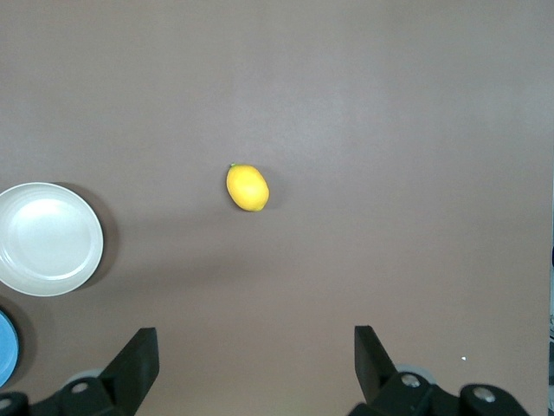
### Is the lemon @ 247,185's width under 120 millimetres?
Yes

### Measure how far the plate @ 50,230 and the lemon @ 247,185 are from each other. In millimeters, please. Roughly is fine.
355

